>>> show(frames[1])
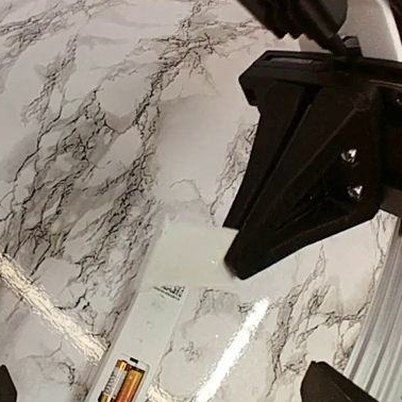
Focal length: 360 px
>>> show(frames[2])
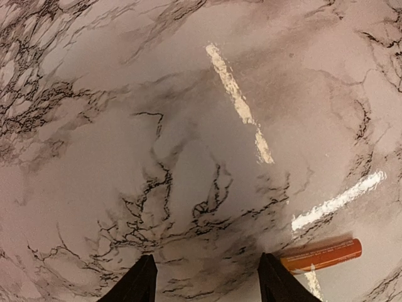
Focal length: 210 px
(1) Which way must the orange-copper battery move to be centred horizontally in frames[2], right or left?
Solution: Left
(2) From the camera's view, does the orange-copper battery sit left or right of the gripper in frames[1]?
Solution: Left
